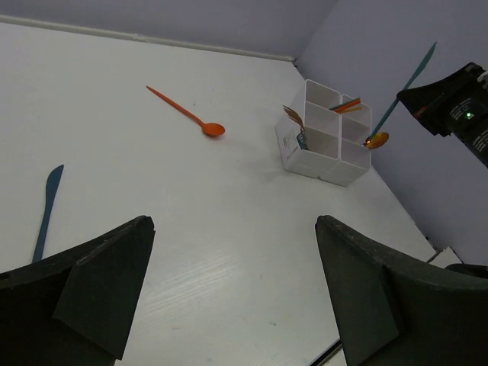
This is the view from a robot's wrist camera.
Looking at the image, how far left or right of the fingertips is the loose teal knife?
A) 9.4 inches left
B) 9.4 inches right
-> A
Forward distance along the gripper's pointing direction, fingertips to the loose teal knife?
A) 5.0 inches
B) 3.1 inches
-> A
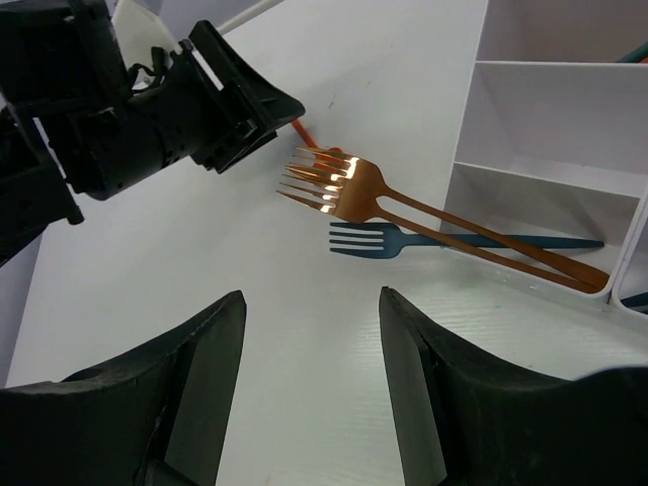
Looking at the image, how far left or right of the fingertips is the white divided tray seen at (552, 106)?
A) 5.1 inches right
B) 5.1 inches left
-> A
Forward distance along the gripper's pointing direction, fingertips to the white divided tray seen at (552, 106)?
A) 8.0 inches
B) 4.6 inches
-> B
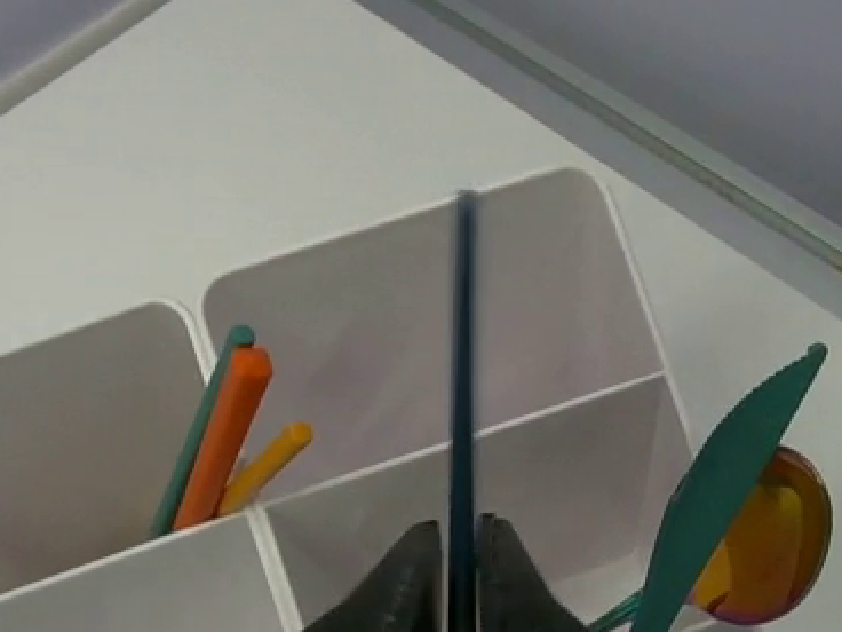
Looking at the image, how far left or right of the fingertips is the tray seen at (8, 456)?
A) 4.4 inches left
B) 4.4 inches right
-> A
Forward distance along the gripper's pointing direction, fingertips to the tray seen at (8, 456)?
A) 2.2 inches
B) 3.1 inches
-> A
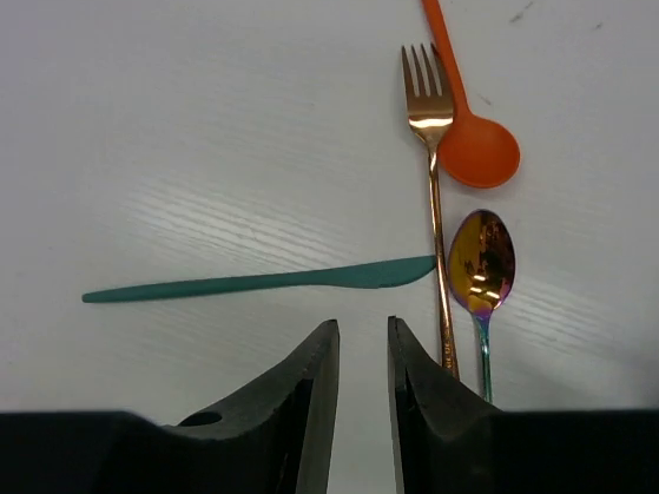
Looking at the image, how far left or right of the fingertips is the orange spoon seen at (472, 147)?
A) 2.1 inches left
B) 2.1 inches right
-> B
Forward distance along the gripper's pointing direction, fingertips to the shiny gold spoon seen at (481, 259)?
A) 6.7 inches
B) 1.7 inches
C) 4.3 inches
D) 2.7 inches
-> D
